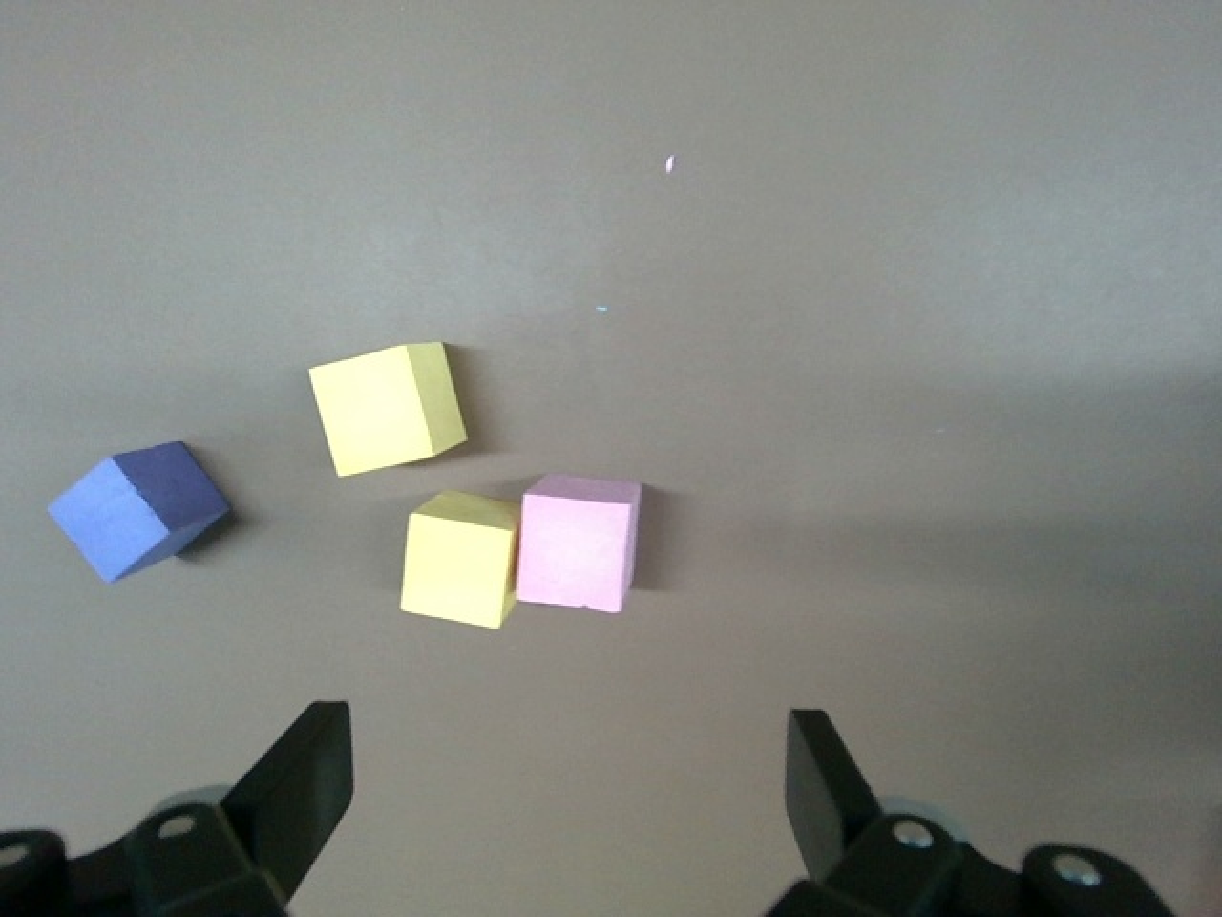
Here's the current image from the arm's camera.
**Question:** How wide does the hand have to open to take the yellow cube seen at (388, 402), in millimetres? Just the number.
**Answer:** 78

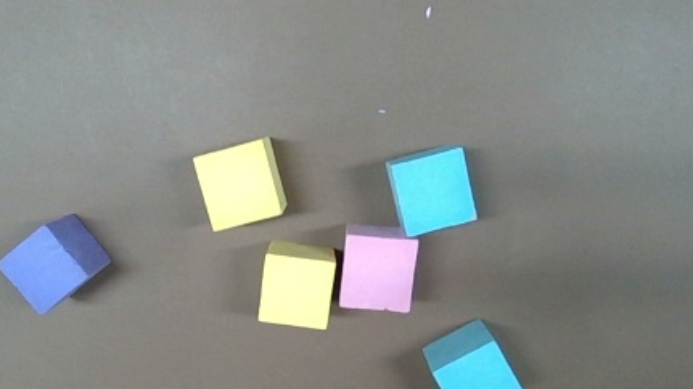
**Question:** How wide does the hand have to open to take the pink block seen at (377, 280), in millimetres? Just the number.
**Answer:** 59

